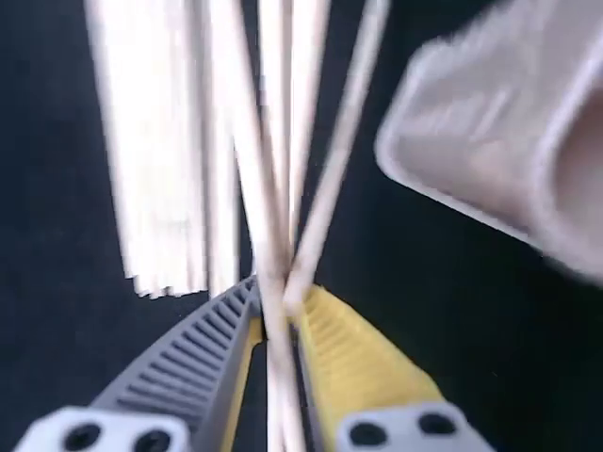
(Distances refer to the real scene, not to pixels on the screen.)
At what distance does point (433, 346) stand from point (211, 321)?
0.177 metres

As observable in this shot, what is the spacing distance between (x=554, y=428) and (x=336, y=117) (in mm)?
224

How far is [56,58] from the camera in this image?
0.736 ft

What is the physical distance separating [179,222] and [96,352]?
97 mm

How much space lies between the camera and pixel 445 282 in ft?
0.785

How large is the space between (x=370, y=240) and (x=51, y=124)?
18.4 centimetres

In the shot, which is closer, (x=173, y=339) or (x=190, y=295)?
(x=173, y=339)

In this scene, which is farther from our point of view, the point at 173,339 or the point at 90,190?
the point at 90,190

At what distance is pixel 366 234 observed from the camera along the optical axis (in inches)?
9.24

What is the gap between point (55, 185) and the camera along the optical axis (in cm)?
23.9

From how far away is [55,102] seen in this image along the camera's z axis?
22.9 cm

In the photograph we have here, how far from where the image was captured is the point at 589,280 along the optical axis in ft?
0.770

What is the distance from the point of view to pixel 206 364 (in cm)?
9.3

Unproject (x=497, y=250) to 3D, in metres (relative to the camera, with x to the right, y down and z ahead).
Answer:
(0.112, 0.017, 0.235)

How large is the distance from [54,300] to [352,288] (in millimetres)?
174

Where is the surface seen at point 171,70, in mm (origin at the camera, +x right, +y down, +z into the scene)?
(-62, -78, 224)

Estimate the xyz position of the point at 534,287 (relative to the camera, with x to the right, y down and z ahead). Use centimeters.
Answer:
(13.5, 3.7, 23.8)

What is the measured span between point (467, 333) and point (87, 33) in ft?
0.858

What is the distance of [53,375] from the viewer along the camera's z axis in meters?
0.262

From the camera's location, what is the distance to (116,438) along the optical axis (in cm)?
6.9

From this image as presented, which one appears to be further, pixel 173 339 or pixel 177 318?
pixel 177 318
